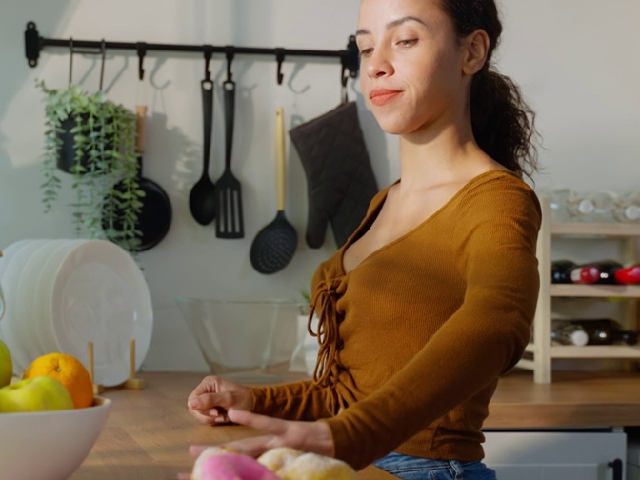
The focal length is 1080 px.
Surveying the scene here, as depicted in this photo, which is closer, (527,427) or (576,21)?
(527,427)

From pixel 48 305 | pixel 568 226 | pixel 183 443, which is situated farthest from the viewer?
pixel 568 226

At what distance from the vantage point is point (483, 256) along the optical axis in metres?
1.11

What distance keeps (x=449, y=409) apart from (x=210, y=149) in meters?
1.47

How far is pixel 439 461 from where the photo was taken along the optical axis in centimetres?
122

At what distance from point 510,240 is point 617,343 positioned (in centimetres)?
127

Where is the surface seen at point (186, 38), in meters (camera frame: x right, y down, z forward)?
(-0.29, -0.44, 2.35)

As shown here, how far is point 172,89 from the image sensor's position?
234cm

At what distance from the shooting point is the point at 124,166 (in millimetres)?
2186

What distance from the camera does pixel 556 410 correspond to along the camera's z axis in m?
1.90

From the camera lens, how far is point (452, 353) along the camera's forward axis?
0.97m

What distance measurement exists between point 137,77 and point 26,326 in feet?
2.25

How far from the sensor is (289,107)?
2409 millimetres

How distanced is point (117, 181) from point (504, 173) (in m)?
1.14

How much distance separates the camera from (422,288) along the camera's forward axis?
125cm

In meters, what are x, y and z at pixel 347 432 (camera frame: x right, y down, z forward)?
(0.02, 0.15, 0.86)

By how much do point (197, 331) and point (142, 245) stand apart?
294 millimetres

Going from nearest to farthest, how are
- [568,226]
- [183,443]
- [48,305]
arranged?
[183,443], [48,305], [568,226]

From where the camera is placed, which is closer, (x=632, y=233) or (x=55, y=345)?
(x=55, y=345)

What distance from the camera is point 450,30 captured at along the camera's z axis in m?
1.35

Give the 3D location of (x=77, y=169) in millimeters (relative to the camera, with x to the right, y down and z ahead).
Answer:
(-484, -142, 2142)

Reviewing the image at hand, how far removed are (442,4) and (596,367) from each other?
1401 millimetres
